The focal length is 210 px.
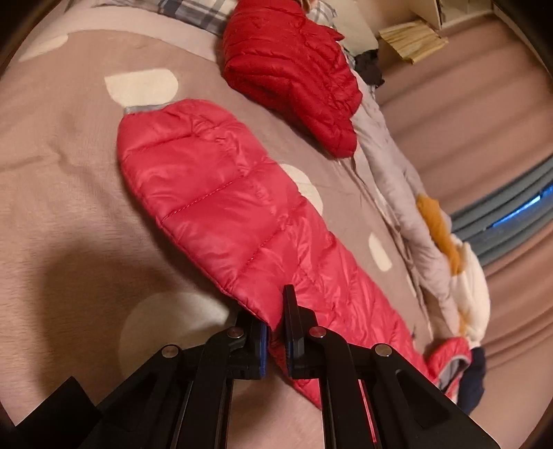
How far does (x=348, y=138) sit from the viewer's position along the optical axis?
10.92 inches

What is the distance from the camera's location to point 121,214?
0.081 m

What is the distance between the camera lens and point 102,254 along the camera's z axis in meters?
0.069

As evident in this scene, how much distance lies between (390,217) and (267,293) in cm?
43.8

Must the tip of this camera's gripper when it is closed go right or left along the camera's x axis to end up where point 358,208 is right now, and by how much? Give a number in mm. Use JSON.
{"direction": "right", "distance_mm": 124}

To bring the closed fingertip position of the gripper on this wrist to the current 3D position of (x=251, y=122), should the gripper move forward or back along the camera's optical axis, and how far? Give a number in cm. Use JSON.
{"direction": "forward", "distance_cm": 6.3}

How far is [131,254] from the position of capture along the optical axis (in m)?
0.079

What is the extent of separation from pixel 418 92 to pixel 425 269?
44.48 inches

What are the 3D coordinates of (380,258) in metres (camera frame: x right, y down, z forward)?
(0.154, 0.031, 0.287)

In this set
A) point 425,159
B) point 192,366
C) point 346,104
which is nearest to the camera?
point 192,366

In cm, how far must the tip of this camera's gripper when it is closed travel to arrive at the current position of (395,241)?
36.0

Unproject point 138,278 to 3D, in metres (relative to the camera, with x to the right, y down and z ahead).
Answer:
(-0.060, 0.018, 0.077)

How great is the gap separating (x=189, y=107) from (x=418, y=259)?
51.6 cm

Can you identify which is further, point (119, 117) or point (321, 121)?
point (321, 121)

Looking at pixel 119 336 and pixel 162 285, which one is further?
pixel 162 285

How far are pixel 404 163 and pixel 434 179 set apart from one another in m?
0.328

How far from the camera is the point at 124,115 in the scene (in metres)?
0.093

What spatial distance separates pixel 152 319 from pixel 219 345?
33 mm

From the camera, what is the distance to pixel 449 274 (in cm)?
45.9

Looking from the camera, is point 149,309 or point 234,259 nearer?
point 149,309

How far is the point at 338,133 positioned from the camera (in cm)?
26.2

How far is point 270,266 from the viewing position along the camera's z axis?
0.111 meters

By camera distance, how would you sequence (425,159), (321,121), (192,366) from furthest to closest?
(425,159), (321,121), (192,366)

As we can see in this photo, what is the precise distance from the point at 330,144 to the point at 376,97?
1164 millimetres

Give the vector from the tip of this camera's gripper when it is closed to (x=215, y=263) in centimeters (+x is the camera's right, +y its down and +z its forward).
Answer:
(-2.7, -2.3, -3.8)

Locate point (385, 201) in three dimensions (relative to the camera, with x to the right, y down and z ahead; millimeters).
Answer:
(262, -87, 456)

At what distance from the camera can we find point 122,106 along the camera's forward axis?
94 mm
